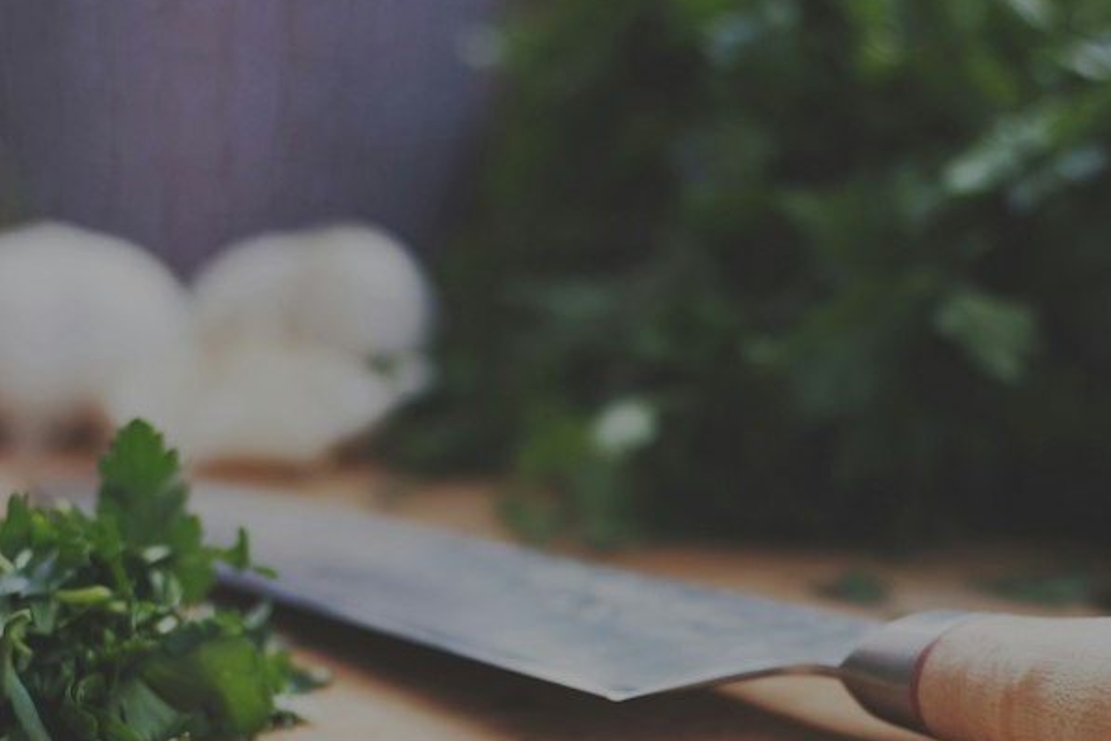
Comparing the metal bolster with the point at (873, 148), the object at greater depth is the point at (873, 148).
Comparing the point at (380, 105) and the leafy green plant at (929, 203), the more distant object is the point at (380, 105).
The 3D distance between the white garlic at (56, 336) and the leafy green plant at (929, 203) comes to 20.2 cm.
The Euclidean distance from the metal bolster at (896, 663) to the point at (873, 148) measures 20.0 cm.
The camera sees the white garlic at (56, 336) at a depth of 67.0 cm.
